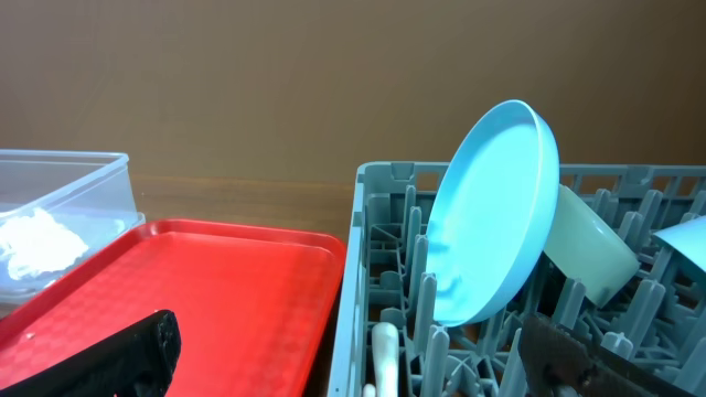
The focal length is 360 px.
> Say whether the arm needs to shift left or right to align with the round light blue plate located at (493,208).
Right
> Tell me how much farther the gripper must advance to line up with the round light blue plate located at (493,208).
21 cm
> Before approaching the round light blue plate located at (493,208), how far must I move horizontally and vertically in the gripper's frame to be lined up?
Right: 12 cm and down: 7 cm
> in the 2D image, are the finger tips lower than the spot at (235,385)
No
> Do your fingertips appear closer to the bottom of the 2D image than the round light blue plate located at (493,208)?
Yes
